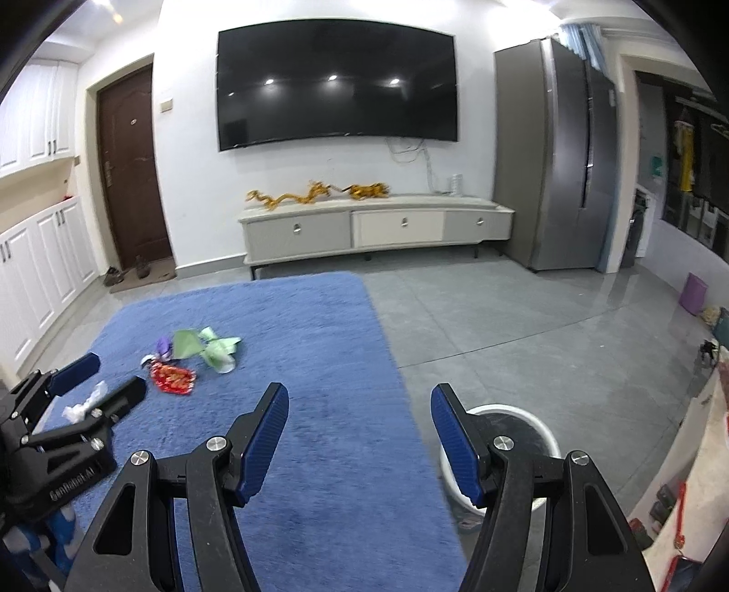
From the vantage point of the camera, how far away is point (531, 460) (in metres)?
0.07

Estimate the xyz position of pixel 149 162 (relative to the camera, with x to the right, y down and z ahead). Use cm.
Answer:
(-183.0, -134.2, 162.9)

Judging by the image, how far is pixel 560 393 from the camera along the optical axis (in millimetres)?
824

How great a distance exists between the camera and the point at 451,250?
1.97 m

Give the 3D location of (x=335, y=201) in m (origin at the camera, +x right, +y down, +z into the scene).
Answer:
(-0.148, -0.695, 1.585)

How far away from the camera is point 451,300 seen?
138.5 centimetres

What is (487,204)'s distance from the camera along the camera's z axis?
1.70 meters

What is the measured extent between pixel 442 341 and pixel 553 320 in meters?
0.69

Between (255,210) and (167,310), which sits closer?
(167,310)

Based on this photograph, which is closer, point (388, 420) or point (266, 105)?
point (388, 420)

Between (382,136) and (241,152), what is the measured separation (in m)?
0.90

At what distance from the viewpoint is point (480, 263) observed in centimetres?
178.2

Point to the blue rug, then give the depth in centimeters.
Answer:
(318, 364), 34.7 centimeters

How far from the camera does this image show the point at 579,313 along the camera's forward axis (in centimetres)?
126.2

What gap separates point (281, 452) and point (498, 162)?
2.28 meters

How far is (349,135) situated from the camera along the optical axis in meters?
1.45

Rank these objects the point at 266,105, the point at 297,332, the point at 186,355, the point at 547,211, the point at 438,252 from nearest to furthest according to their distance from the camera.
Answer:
the point at 186,355, the point at 297,332, the point at 266,105, the point at 547,211, the point at 438,252

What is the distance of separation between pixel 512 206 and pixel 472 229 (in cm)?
41.2
